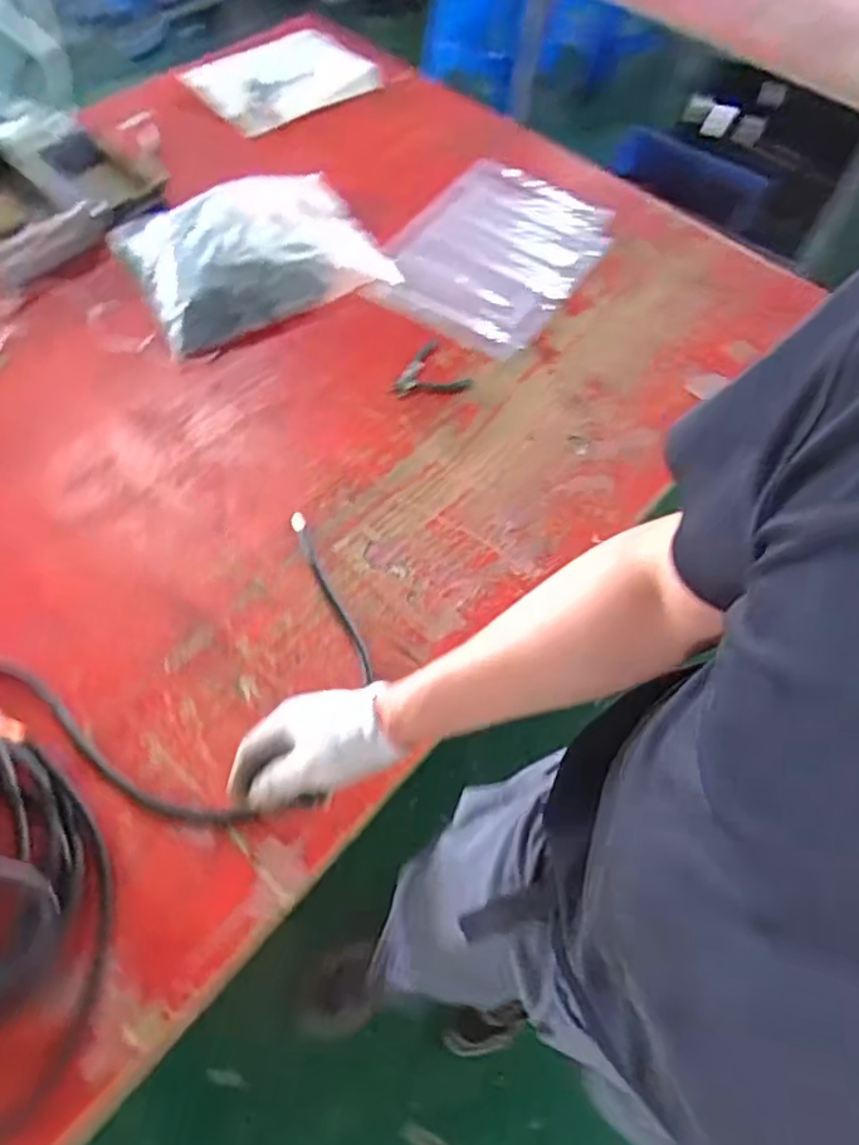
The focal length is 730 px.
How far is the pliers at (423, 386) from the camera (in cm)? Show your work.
Edge pixels: (394, 381), (473, 381)
Physical size across the view ≈ 11.4 cm
Size in the image = 473 - 394 = 79 px
Distance from the camera = focal length · physical size / size in the image = 730 · 11.4 / 79 = 105.3 cm
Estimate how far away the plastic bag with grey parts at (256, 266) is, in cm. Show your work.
Edge pixels: (146, 300), (357, 222)
Physical size across the view ≈ 34.8 cm
Size in the image = √((357 - 146)² + (300 - 222)²) = 225 px
Distance from the camera = focal length · physical size / size in the image = 730 · 34.8 / 225 = 112.9 cm
